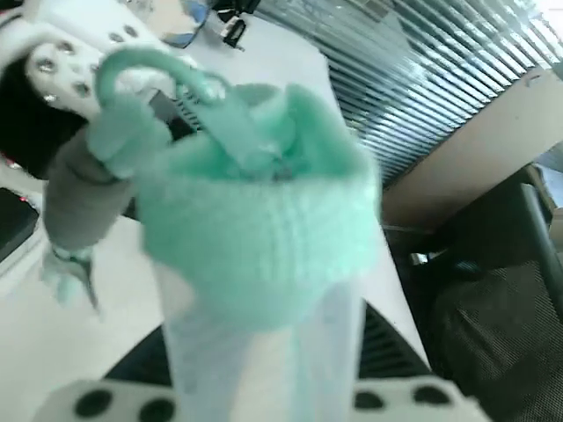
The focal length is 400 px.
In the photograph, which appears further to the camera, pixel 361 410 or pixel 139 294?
pixel 139 294

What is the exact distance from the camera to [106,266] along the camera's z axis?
324 millimetres

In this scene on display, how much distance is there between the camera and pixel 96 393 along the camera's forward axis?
0.246 ft

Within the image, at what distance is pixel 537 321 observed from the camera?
2.108ft

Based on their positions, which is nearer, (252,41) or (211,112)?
(211,112)

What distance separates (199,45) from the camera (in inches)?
19.76

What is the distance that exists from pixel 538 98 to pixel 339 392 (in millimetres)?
1277

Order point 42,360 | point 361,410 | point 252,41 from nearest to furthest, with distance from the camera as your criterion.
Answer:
point 361,410 → point 42,360 → point 252,41

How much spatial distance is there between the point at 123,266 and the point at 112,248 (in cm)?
1.8

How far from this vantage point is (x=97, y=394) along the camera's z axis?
0.07 m

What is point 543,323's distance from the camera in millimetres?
635

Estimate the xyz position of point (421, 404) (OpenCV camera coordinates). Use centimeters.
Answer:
(2.5, 3.7, 7.6)

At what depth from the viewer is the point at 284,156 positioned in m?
0.10

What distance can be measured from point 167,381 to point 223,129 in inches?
2.19

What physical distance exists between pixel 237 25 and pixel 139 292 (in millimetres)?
363

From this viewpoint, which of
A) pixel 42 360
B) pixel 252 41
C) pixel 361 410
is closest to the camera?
pixel 361 410

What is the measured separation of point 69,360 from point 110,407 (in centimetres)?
25.9

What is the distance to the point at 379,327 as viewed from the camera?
0.10 metres

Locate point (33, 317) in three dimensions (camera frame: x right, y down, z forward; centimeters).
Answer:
(-18.3, 7.6, 28.3)

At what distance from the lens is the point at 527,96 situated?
1.11 m

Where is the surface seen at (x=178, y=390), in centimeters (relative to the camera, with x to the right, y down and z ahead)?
(-2.2, 3.5, 7.7)

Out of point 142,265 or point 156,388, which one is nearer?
point 156,388
